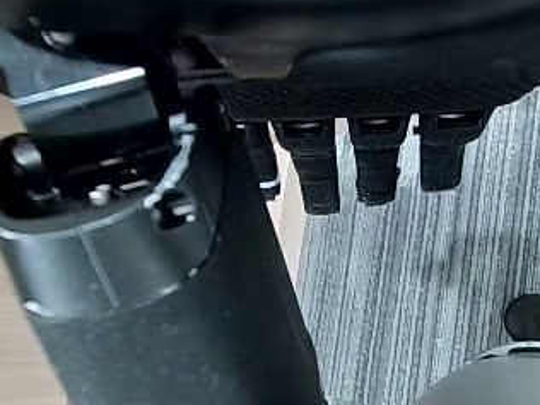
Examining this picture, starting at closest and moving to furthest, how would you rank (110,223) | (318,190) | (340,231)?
(110,223)
(318,190)
(340,231)

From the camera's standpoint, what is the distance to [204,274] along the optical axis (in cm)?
6.9

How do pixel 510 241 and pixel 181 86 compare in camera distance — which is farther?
pixel 510 241

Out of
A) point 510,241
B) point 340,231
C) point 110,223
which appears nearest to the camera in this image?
point 110,223

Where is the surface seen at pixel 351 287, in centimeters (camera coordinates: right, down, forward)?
(10.8, 11.4, 68.4)

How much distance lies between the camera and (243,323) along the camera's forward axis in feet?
0.241

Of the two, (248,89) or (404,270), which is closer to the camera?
(248,89)

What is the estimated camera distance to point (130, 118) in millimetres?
67

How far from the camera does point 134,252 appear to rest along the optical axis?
0.064 meters

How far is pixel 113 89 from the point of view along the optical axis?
0.065 metres

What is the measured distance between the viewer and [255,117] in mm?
81

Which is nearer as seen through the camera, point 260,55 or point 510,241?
point 260,55

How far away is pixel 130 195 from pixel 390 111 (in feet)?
0.136

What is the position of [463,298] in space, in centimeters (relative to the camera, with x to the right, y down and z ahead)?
(23.0, 11.3, 59.6)

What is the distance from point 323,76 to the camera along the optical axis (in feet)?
0.223

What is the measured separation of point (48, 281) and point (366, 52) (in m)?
0.047

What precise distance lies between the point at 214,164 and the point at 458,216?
0.599 metres

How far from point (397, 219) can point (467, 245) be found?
3.79 inches

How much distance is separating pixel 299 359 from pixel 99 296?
34 millimetres

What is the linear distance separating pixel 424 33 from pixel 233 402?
0.056 metres

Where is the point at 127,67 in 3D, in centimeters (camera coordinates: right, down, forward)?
(-1.6, -1.6, 6.4)

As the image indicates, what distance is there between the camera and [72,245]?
6.4 cm

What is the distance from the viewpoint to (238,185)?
73 millimetres
